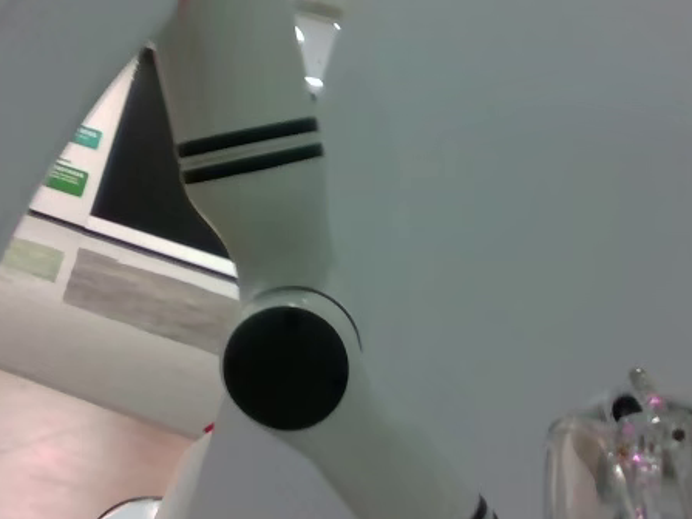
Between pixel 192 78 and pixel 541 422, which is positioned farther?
pixel 541 422

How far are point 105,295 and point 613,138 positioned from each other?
416.0cm

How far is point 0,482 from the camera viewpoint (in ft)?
8.317

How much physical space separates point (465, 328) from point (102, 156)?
13.843 feet

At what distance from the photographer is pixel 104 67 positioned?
333 millimetres

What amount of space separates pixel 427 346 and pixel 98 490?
215.5 centimetres

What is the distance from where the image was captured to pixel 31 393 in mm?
3233

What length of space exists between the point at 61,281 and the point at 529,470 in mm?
3909

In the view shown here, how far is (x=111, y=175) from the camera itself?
191.71 inches

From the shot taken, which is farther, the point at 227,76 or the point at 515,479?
the point at 515,479

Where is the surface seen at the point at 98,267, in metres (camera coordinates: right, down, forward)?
(-1.252, 0.042, 4.814)

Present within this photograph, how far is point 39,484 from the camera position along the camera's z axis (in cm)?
260.0

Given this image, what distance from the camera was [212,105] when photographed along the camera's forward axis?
16.69 inches

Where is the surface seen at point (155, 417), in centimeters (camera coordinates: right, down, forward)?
(-66.6, 55.4, 333.5)

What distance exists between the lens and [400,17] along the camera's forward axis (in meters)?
0.756

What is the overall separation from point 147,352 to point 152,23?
12.537 ft

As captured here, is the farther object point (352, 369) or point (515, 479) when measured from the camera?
point (515, 479)

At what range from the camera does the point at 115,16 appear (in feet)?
1.073

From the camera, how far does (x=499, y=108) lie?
2.414 ft

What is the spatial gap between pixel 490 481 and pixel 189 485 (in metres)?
1.331

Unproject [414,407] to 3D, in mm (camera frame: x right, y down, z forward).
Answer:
(54, 116, 739)
